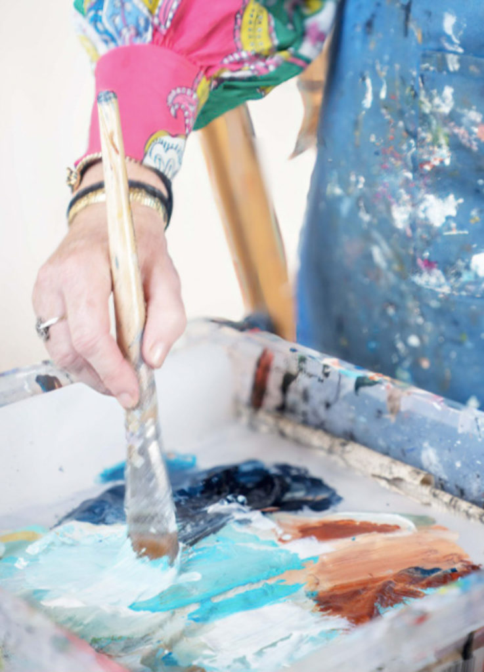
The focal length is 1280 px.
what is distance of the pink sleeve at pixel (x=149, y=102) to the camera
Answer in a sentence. I'd estimate 0.876 m.
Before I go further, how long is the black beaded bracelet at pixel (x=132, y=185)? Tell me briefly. Probably 0.065 m.
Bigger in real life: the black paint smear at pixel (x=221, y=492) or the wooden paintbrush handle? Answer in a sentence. It'd be the black paint smear.
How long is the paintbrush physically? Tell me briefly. Best guess, 0.282 m.
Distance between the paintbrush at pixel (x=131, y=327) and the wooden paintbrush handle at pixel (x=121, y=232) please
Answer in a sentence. They're about 0.057 m apart.
